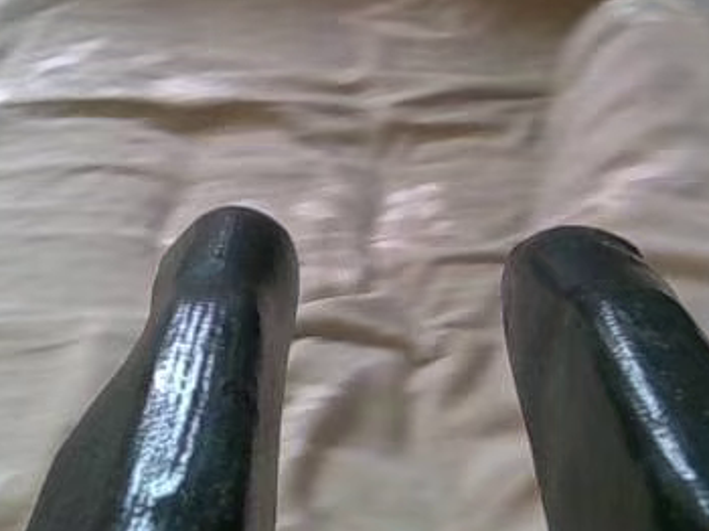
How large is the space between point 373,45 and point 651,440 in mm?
665

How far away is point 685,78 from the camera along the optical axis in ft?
1.69

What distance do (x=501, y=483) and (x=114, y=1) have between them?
564 mm

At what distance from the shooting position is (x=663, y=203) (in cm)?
44.0

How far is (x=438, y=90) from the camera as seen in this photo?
0.66 metres

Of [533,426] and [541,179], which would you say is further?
[541,179]

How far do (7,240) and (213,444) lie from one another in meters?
0.50

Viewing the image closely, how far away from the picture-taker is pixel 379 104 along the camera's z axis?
642 millimetres

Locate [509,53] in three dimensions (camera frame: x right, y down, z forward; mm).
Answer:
(136, -187, 710)

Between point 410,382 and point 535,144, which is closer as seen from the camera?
point 410,382

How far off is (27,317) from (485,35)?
1.528ft

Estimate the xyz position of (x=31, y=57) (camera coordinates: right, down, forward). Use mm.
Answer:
(-260, -167, 638)

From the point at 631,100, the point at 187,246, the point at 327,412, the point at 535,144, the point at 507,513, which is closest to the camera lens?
the point at 187,246

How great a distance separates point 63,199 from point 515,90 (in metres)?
0.36

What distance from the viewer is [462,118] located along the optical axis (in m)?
0.64

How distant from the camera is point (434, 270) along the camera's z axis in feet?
1.76

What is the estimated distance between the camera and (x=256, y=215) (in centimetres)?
9.6

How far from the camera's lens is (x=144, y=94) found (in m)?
0.62

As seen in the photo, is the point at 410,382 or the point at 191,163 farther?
the point at 191,163

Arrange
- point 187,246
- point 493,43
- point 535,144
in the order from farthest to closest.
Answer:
point 493,43
point 535,144
point 187,246

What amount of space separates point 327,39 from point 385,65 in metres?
0.06

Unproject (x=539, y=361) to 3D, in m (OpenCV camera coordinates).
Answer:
(0.021, 0.011, 0.094)

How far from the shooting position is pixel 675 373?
6.9cm
